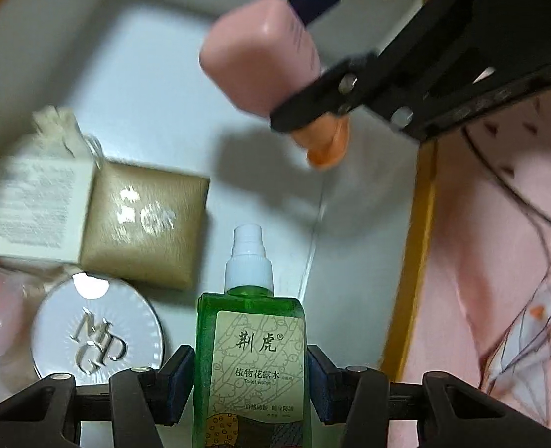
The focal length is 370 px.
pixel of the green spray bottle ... (251, 331)
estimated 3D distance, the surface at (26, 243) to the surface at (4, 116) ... 3in
